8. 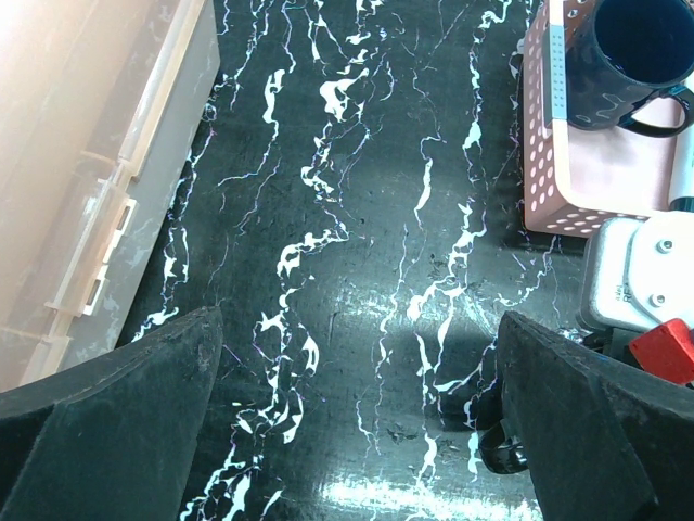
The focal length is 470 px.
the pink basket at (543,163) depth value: 0.345 metres
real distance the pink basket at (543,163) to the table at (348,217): 0.156 metres
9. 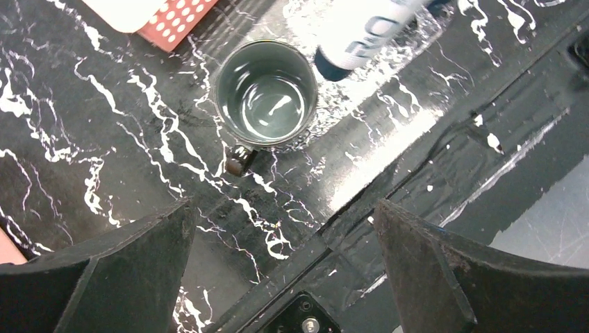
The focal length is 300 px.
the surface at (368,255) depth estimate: 0.352 metres
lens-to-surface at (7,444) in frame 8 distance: 0.062 metres
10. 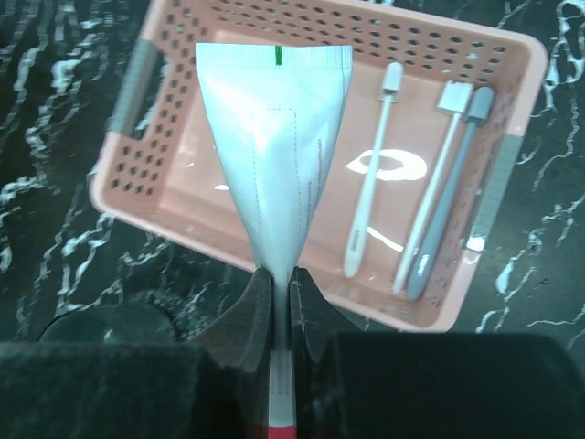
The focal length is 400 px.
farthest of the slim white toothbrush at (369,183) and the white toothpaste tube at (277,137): The slim white toothbrush
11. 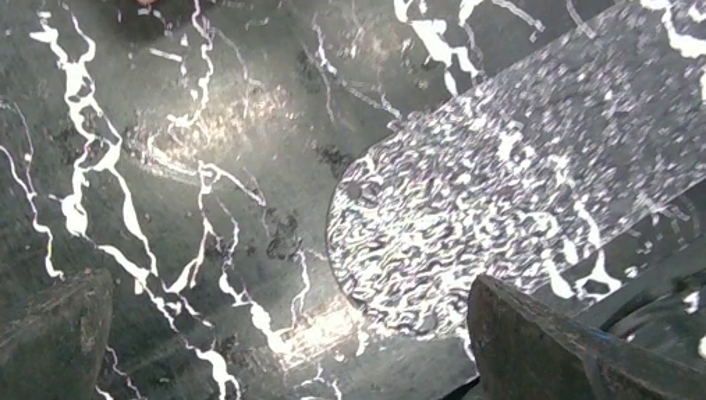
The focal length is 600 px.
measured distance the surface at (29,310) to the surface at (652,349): 0.369 metres
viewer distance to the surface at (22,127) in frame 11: 0.296 metres
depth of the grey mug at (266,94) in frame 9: 0.340 metres
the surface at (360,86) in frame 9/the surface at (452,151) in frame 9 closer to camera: The surface at (360,86) in frame 9
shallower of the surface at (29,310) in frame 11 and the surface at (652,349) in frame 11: The surface at (29,310) in frame 11
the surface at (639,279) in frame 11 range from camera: 0.376 metres
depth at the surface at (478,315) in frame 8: 0.373 metres
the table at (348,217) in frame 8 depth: 0.384 metres
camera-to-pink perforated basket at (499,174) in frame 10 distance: 0.257 metres
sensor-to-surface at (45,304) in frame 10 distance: 0.427 metres
